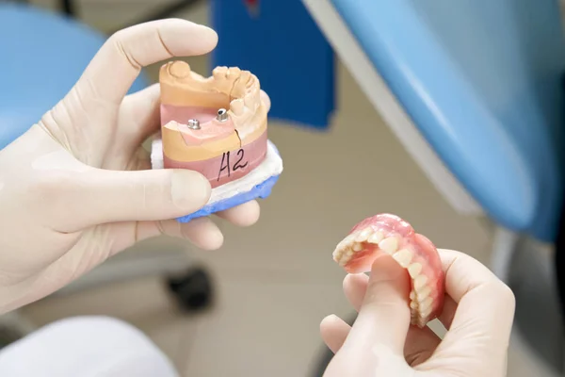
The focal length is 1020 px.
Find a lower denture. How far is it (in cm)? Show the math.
Pixel: (403, 254)
Edges: (355, 225), (443, 298)
Span in the image = sqrt((443 - 355)^2 + (298 - 225)^2) = 114 px
Actual span: about 4.8 cm
Depth = focal length * actual span / span in the image = 1020 * 4.8 / 114 = 42.9 cm
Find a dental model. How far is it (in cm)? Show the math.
Pixel: (216, 133)
Edges: (178, 61), (251, 199)
Span in the image = sqrt((251 - 178)^2 + (199 - 61)^2) = 156 px
Actual span: about 7.4 cm
Depth = focal length * actual span / span in the image = 1020 * 7.4 / 156 = 48.4 cm
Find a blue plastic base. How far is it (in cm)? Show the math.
Pixel: (234, 200)
Edges: (179, 221), (278, 179)
Span in the image = sqrt((278 - 179)^2 + (221 - 179)^2) = 108 px
Actual span: about 5.2 cm
Depth = focal length * actual span / span in the image = 1020 * 5.2 / 108 = 49.1 cm
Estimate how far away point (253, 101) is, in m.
0.47
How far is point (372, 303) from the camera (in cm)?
43.2
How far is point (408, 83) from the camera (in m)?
0.55
